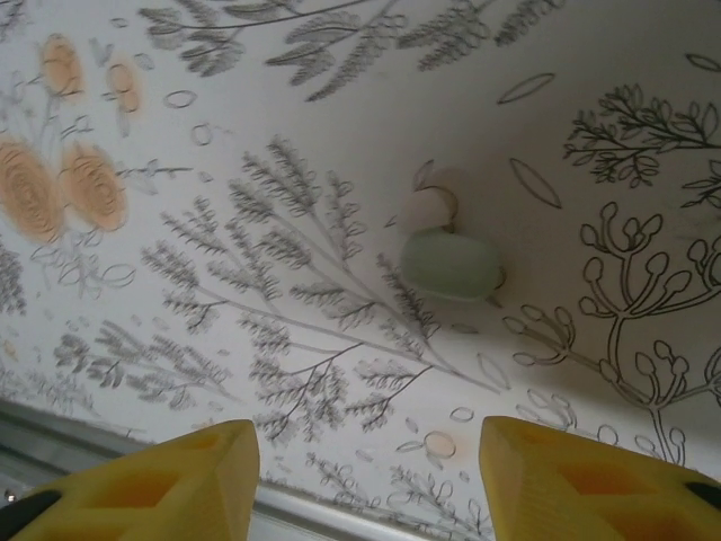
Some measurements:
Query: What's the depth to the earbud?
Result: ~10.1 cm
Query: What's the physical length of the earbud?
Result: ~1.4 cm
